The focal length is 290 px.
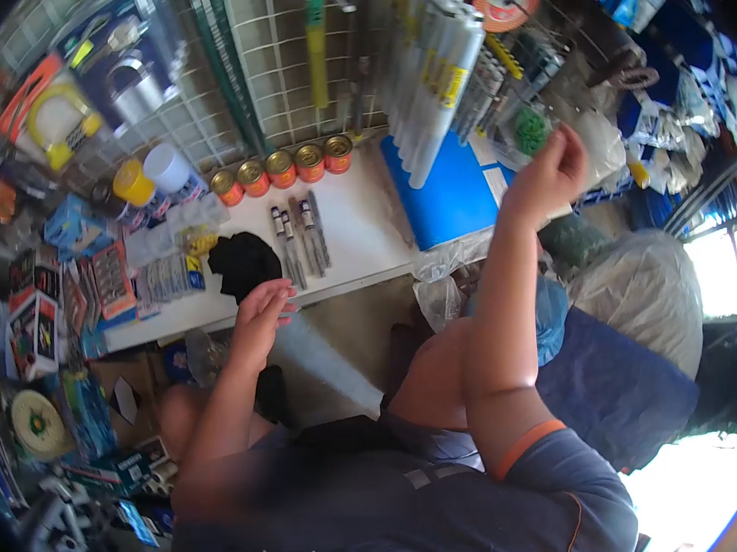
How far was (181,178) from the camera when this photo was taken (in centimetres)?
36.4

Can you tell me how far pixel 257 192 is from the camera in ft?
1.672

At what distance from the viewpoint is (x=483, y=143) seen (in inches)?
20.11

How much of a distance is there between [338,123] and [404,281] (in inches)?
21.89

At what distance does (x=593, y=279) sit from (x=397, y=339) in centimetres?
65.5

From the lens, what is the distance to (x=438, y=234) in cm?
48.7

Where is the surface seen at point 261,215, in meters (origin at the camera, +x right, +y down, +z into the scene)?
(-0.207, -0.117, 0.515)

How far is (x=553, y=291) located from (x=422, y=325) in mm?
431

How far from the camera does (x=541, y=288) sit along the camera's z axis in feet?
2.148

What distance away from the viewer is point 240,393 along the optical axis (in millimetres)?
334

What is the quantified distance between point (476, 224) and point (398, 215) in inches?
5.81

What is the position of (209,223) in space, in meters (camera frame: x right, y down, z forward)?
(-0.296, -0.097, 0.463)

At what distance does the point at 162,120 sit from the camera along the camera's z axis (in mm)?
315

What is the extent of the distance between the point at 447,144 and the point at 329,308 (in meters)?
0.579

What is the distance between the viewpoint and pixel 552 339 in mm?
586

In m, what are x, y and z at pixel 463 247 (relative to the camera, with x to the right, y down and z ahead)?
(0.182, -0.054, 0.526)

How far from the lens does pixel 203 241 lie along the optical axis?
0.476m
